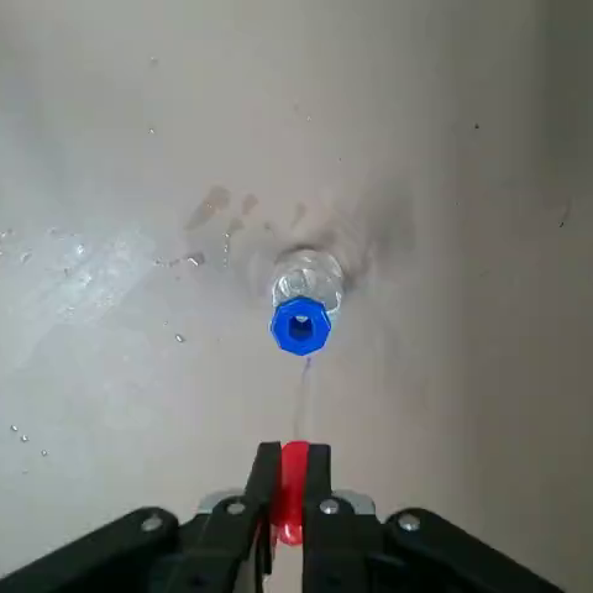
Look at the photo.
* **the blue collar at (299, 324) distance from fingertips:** 145 mm.
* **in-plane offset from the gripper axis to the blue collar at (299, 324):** 6 mm left, 22 mm up.
